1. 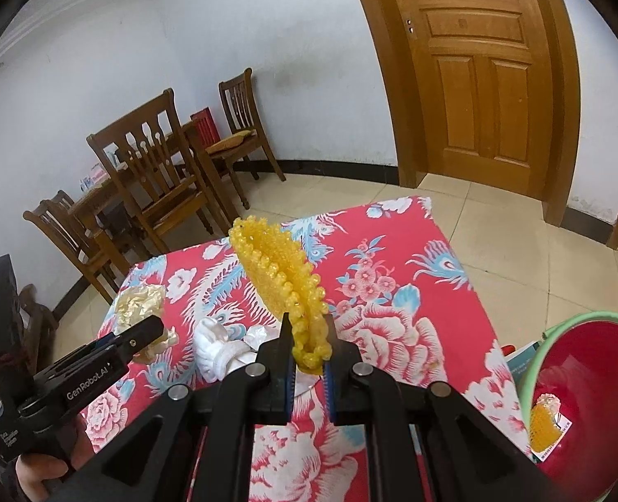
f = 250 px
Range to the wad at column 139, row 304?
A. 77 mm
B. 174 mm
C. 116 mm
B. 174 mm
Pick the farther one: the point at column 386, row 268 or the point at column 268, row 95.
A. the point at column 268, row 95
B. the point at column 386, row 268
A. the point at column 268, row 95
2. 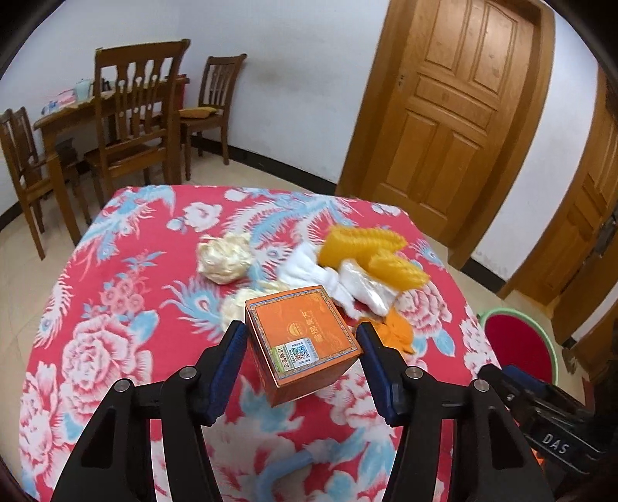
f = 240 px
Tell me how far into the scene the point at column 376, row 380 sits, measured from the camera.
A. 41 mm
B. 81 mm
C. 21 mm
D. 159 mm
B. 81 mm
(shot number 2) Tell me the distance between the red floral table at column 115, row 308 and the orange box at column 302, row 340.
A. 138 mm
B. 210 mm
B. 210 mm
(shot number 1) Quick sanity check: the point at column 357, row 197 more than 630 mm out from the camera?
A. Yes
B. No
A. Yes
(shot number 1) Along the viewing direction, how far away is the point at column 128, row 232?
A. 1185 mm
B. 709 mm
A. 1185 mm
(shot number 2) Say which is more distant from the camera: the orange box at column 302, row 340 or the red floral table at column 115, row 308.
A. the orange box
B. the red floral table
B. the red floral table
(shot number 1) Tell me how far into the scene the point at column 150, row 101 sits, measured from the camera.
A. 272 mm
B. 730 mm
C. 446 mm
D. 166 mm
B. 730 mm
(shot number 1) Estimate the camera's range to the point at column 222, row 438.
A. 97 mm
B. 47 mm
B. 47 mm
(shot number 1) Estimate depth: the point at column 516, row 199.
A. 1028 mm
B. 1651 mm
A. 1028 mm
